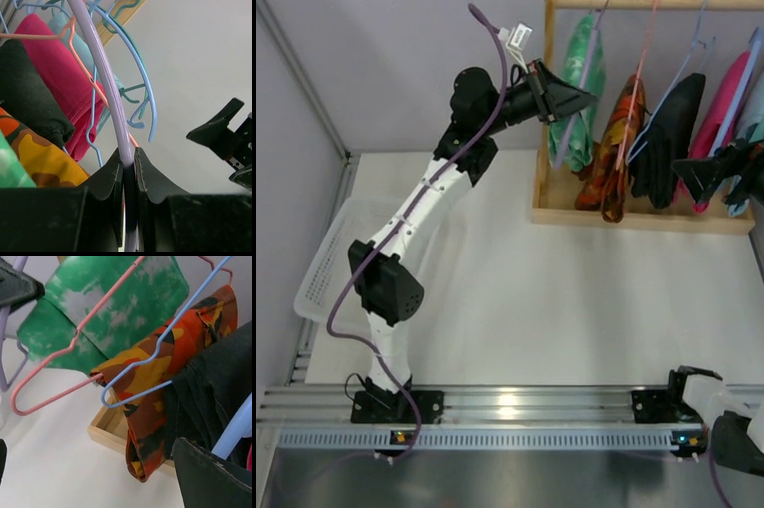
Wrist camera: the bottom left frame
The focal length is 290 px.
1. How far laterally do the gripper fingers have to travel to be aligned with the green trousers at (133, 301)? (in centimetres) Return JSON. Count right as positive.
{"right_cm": 5.5}
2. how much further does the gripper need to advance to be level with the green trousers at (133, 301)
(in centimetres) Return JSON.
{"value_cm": 26.7}
